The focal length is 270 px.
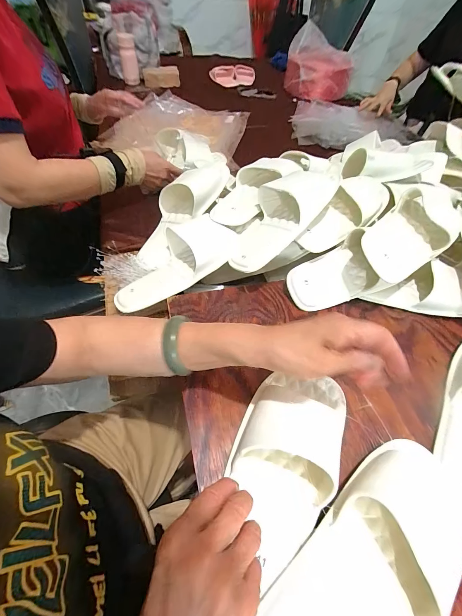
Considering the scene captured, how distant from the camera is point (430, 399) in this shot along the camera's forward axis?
354 millimetres

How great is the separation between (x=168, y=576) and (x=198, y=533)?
27 millimetres

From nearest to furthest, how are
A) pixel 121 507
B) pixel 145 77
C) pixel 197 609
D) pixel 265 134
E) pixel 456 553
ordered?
pixel 197 609 → pixel 456 553 → pixel 121 507 → pixel 265 134 → pixel 145 77

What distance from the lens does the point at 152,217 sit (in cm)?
59.8

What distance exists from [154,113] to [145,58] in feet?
2.20

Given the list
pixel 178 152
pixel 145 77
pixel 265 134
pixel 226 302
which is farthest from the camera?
pixel 145 77

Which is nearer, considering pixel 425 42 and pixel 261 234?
pixel 261 234

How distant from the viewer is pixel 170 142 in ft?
2.63

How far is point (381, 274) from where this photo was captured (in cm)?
38.9

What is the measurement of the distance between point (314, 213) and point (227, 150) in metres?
0.62

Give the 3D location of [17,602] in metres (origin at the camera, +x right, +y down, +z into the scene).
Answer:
(-0.129, 0.178, 0.162)

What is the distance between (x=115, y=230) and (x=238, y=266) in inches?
13.01

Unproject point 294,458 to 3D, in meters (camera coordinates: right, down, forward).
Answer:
(0.067, 0.160, 0.287)

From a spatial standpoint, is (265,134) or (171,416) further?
(265,134)

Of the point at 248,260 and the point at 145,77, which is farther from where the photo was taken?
the point at 145,77

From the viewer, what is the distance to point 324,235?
449 millimetres

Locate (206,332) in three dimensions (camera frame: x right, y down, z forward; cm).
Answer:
(-2.5, 2.5, 27.3)

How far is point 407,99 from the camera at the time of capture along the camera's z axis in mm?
1324

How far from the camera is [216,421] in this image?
1.030 feet

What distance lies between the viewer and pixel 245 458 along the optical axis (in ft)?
0.93

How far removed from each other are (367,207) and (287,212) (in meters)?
0.14

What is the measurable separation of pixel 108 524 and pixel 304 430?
250 mm

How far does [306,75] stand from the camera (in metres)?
1.23
